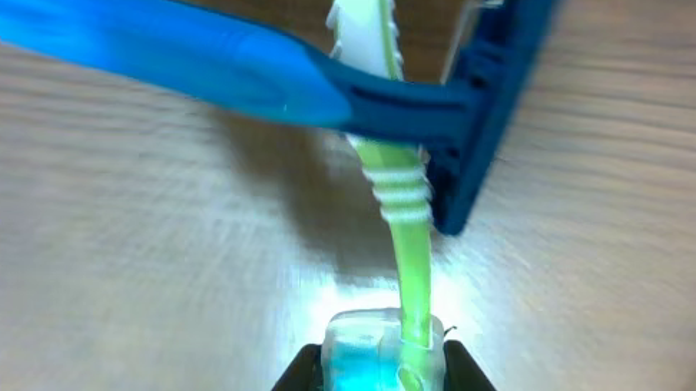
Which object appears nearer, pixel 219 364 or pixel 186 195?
pixel 186 195

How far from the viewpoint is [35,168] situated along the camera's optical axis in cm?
10.8

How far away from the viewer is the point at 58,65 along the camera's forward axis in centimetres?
9.7

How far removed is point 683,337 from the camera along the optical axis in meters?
0.129

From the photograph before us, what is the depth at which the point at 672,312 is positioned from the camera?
125 millimetres

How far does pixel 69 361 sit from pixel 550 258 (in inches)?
5.44

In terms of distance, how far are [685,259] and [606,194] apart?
3.3cm

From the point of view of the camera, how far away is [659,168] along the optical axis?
10.5cm

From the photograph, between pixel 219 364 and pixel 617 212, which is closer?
pixel 617 212

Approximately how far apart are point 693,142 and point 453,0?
0.215 ft

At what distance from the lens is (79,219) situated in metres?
0.115

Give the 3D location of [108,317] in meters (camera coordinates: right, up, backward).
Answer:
(-0.065, -0.033, -0.129)

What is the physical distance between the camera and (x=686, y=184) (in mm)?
107

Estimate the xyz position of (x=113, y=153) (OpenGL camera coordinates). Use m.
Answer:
(-0.052, 0.009, -0.106)

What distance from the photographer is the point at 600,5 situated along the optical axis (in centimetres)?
8.9

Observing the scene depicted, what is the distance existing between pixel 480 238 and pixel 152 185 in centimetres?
7.9

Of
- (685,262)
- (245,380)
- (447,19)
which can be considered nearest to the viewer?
(447,19)
